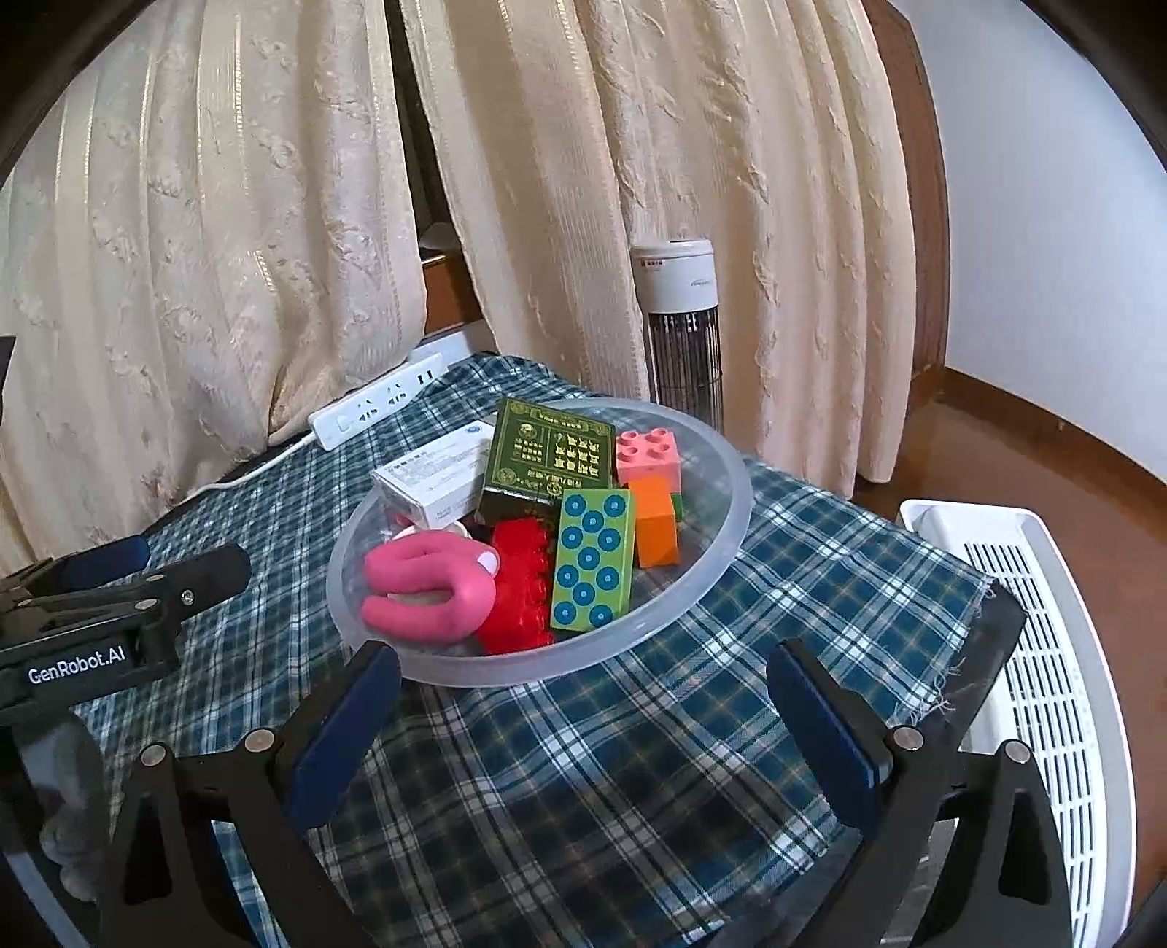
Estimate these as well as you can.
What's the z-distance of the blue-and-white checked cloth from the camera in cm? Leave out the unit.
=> 12.6
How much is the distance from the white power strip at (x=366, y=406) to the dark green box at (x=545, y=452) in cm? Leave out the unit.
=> 35.8
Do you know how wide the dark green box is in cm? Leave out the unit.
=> 6.3
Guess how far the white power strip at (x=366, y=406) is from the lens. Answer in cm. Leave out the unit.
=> 47.2
